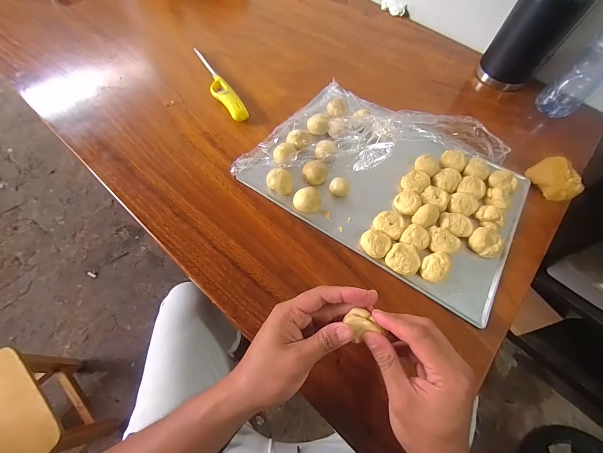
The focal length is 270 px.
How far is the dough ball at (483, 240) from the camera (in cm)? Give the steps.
Endpoints: (467, 242), (504, 242)
Actual size ≈ 6.0 cm
Size in the image = 504 - 467 = 37 px
Depth = focal length · actual size / size in the image = 270 · 6.0 / 37 = 43.8 cm
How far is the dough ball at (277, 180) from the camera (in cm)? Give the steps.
Endpoints: (279, 167), (279, 194)
Actual size ≈ 4.5 cm
Size in the image = 194 - 167 = 27 px
Depth = focal length · actual size / size in the image = 270 · 4.5 / 27 = 45.0 cm
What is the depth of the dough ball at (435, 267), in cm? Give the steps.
Endpoints: (420, 267), (450, 267)
Actual size ≈ 4.6 cm
Size in the image = 450 - 420 = 30 px
Depth = focal length · actual size / size in the image = 270 · 4.6 / 30 = 41.4 cm
